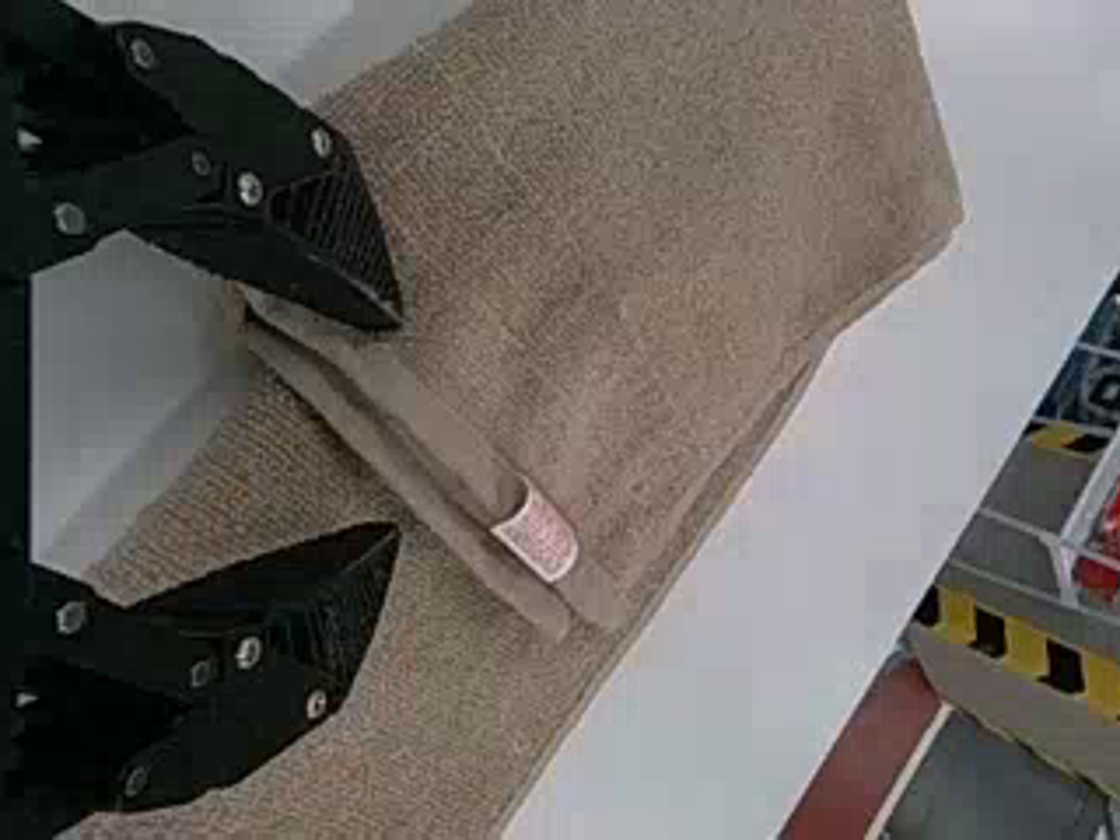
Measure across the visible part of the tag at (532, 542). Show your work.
Real size: about 1.8 cm
Edges: (518, 559), (559, 512)
Apparent size = sqrt((559 - 518)^2 + (559 - 512)^2) = 62 px
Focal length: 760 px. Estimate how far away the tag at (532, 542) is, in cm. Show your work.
Depth = focal length * real size / apparent size = 760 * 1.8 / 62 = 22.1 cm
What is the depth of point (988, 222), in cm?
40.3
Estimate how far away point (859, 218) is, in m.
0.294
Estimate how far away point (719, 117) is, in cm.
24.3
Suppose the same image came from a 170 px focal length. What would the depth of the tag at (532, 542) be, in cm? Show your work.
Depth = focal length * real size / apparent size = 170 * 1.8 / 62 = 4.9 cm
